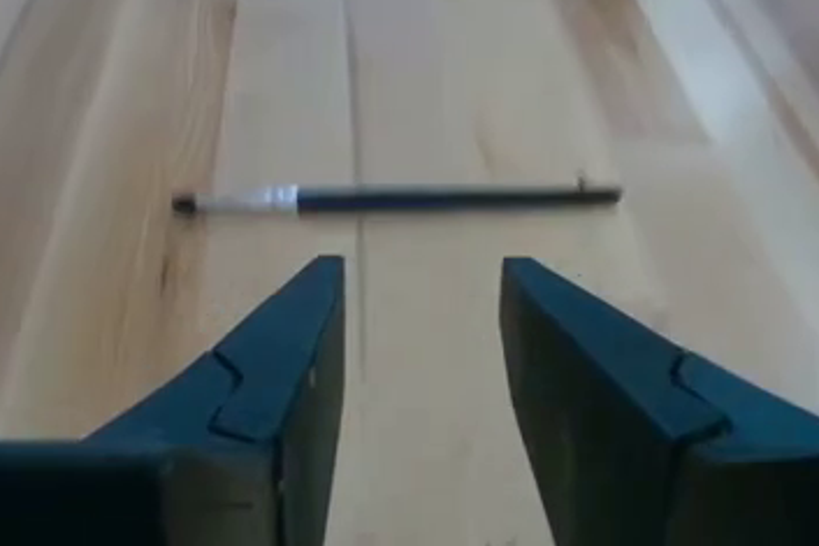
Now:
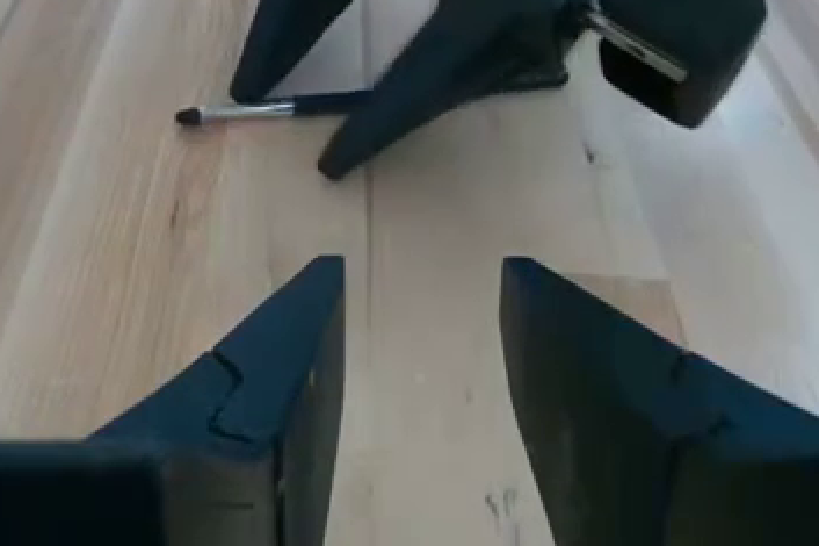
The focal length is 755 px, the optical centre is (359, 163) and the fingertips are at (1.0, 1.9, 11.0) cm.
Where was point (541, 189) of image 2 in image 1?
[535, 223]
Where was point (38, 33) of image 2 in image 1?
[25, 91]
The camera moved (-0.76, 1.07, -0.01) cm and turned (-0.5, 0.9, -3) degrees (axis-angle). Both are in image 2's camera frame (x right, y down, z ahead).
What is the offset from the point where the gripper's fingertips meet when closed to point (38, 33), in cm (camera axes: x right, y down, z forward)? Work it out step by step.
Same point in image 1: (25, 91)
Lens distortion: small
Corrected for the turn = (25, 91) rotated by (0.5, -0.9, 3) degrees = (15, 66)
Shift in y = 66 - 33 = 33 px
Pixels from centre = 66 - 163 = -97 px
Depth = (focal length * move down - pixels from centre * move ahead) / shift = (755 * 1.07 - (-97) * (-0.01)) / 33 = (807.85 - 0.97) / 33 = 806.88 / 33 = 24.5 cm
Right of the camera = (x - centre x) * depth / focal length = (38 - 359) * 24.5 / 755 = -10.4 cm
Down from the camera = (y - centre y) * depth / focal length = (33 - 163) * 24.5 / 755 = -4.2 cm
From the fingertips = (right, down, depth) - fingertips = (-10.4, -4.2, 24.5) - (1.0, 1.9, 11.0) = (-11.4, -6.1, 13.5) cm
Would closing now pinch that exact spot? no
